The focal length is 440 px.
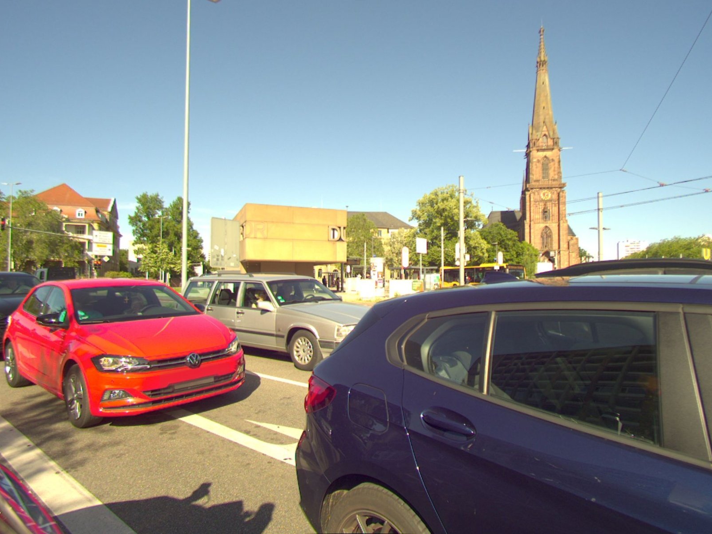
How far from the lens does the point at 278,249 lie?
1518 inches

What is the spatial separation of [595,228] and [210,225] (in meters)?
25.6

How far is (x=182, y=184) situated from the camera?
16.3 meters

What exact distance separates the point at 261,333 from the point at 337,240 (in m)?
33.4

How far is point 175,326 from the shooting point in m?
4.89

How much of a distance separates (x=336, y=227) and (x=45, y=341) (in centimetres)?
3600

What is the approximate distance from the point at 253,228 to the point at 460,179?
63.3ft

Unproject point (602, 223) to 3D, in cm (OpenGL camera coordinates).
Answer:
(1662, 286, -2972)

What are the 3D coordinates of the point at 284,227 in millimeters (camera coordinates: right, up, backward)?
(-6234, 3409, -38763)

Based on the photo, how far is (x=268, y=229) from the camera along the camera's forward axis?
3826 cm

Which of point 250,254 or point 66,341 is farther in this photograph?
point 250,254

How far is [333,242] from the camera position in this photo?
4044cm

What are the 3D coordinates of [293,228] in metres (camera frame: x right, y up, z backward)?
(-5.54, 3.31, -39.07)

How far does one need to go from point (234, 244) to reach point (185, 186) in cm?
317

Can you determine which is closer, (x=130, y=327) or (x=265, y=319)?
(x=130, y=327)

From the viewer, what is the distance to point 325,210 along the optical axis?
40.2 metres

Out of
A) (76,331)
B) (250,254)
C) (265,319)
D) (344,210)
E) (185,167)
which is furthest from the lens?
(344,210)

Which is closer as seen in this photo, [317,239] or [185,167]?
[185,167]

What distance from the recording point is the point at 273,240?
3839 centimetres

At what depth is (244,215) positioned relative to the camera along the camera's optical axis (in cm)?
3821

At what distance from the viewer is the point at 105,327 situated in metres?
4.57

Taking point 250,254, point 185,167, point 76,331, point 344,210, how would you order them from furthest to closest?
point 344,210 → point 250,254 → point 185,167 → point 76,331

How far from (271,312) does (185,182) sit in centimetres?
1101
